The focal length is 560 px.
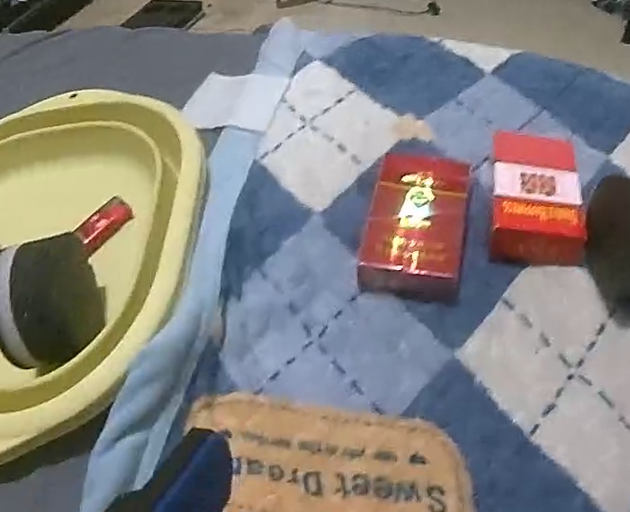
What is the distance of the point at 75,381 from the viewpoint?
268mm

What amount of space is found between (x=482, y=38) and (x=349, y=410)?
4.735ft

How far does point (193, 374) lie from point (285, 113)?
0.705 feet

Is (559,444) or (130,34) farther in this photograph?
(130,34)

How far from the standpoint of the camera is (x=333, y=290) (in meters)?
0.317

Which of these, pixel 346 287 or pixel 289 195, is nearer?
pixel 346 287

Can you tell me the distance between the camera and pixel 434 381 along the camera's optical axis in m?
0.275

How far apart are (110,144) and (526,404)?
1.103 feet

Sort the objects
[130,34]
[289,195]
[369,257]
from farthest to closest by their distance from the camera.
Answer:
[130,34], [289,195], [369,257]

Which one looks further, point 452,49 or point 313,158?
point 452,49

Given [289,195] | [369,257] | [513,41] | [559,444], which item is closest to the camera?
[559,444]

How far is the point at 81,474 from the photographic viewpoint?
259 millimetres

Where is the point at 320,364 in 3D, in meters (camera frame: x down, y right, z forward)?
(0.057, 0.002, 0.290)

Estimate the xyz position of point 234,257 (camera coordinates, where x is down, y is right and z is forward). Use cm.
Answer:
(0.1, -4.9, 33.2)

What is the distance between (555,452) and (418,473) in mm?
70

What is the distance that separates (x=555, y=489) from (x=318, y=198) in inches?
8.90

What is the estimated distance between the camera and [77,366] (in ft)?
0.885

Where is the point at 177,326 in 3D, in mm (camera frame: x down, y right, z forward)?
(35, -72, 280)

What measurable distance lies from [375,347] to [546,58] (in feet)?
1.050

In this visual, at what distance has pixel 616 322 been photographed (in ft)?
0.916

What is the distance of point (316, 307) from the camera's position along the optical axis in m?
0.312

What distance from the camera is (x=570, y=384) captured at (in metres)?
0.264

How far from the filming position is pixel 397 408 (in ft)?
0.882
